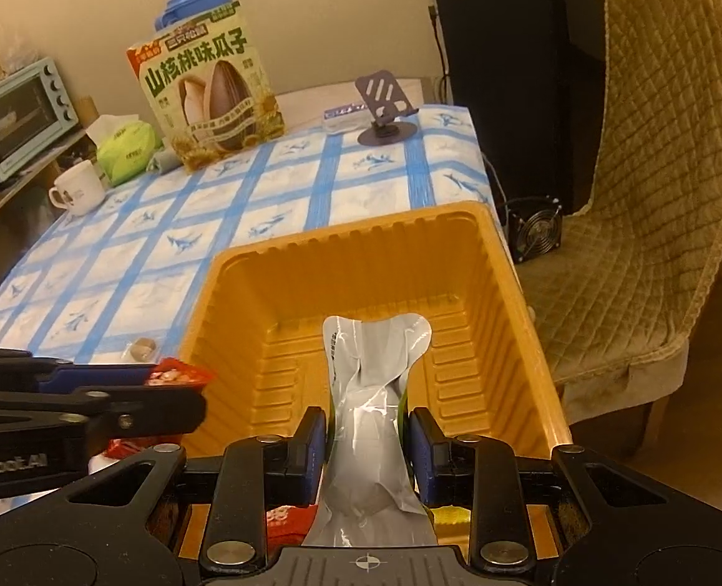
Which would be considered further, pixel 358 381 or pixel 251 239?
pixel 251 239

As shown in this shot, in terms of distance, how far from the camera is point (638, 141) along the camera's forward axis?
2.273 ft

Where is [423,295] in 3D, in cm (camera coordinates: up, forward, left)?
(-0.2, 36.7, -4.9)

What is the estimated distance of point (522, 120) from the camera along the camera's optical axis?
3.369 feet

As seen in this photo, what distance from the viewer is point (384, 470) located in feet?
0.391

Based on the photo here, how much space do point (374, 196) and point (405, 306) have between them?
19.5 centimetres

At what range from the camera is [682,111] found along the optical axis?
55.1 cm

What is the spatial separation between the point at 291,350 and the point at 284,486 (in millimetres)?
275

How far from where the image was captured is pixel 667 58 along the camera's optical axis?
550mm

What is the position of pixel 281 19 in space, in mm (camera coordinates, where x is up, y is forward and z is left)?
(811, 1201, 236)

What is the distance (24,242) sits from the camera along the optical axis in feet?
4.486

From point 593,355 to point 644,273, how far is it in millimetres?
207

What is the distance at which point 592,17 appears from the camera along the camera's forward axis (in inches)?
95.60

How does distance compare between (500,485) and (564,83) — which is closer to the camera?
(500,485)

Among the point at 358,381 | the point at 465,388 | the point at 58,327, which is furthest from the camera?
the point at 58,327

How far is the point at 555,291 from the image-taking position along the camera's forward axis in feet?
2.607

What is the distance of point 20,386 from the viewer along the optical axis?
0.157 meters

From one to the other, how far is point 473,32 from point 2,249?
5.495 ft

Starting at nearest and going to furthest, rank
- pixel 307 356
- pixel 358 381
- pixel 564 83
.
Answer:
pixel 358 381
pixel 307 356
pixel 564 83

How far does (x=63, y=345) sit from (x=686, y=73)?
913 millimetres

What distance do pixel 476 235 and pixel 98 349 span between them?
0.381 metres

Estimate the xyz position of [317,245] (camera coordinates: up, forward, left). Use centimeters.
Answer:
(3.6, 35.5, 3.3)

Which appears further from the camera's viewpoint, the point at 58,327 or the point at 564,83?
the point at 564,83
